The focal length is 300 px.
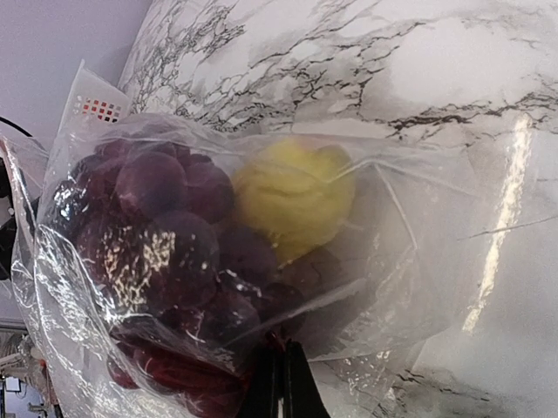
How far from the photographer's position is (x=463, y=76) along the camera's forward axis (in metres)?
0.092

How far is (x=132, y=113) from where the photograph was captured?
42.0 centimetres

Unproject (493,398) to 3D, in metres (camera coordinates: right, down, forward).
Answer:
(0.073, 0.063, 0.066)

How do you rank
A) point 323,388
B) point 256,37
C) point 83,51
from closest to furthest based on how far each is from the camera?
point 323,388
point 256,37
point 83,51

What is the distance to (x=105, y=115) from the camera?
0.399 meters

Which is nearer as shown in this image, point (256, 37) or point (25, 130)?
point (256, 37)

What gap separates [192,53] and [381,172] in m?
0.262

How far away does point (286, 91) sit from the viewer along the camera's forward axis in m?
0.164

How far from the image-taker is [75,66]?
0.596 meters

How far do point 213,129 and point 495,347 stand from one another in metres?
0.213

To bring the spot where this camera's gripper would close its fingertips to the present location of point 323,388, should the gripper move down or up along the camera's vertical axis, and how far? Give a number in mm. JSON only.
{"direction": "down", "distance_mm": 29}

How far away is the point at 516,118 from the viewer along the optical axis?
7.6 cm

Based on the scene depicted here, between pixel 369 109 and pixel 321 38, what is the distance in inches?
2.40

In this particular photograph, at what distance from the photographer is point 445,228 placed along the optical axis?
92mm

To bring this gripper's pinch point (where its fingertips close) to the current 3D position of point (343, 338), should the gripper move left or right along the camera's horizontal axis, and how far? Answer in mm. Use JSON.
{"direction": "right", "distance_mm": 28}

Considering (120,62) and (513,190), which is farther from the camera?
(120,62)

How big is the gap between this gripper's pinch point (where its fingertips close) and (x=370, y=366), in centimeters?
4.0

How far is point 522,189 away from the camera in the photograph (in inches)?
2.89

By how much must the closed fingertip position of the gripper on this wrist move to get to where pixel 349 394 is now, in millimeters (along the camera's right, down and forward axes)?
(31, 26, 12)

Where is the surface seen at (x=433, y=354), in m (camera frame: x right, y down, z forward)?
(0.056, 0.052, 0.086)

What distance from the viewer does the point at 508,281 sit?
0.073 meters

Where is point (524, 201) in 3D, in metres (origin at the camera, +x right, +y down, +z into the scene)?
(0.081, -0.002, 0.073)

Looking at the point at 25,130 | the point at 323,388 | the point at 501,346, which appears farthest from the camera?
the point at 25,130

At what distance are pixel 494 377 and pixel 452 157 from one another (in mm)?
78

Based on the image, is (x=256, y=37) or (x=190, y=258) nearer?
(x=190, y=258)

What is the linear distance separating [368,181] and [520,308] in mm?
75

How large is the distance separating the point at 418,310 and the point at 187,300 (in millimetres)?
78
